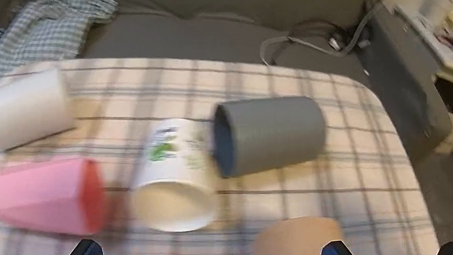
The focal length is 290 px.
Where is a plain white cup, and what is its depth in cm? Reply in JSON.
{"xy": [26, 110], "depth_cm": 24.9}
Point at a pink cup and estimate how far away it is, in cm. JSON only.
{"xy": [40, 194], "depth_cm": 20.0}
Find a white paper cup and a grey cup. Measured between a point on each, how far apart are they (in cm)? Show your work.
White paper cup: pixel (173, 180), depth ≈ 20.5 cm
Grey cup: pixel (269, 133), depth ≈ 25.3 cm
Gap in the image plane ≈ 8.6 cm
Depth gap = 25.3 − 20.5 = 4.8 cm
Total distance = √(gap in the image plane² + depth gap²) = √(8.6² + 4.8²) = 9.8 cm
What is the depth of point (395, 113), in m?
0.672
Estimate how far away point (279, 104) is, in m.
0.267
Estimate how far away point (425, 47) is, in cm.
76.7
